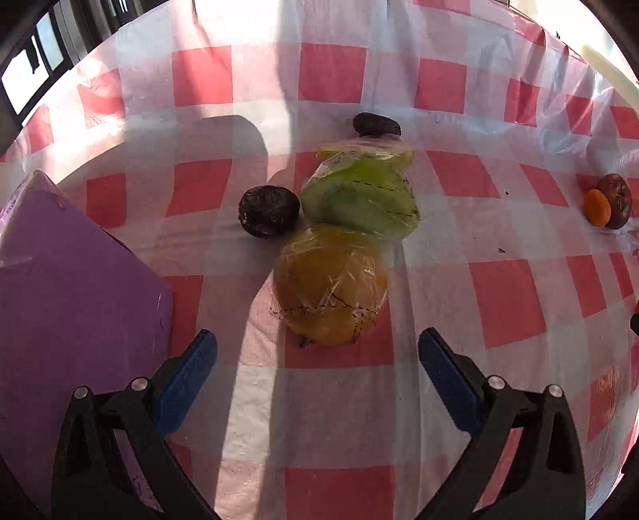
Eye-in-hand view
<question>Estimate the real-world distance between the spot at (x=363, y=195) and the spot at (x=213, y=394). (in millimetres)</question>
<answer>129</answer>
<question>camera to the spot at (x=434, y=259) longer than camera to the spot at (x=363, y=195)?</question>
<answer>Yep</answer>
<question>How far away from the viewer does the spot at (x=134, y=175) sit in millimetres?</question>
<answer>179</answer>
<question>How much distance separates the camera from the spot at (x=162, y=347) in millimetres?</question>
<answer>117</answer>
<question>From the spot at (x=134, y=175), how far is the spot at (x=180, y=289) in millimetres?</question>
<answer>137</answer>
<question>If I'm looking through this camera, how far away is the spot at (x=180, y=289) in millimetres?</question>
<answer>146</answer>
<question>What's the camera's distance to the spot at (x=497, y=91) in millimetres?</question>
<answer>154</answer>
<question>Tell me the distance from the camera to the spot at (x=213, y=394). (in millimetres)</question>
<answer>114</answer>
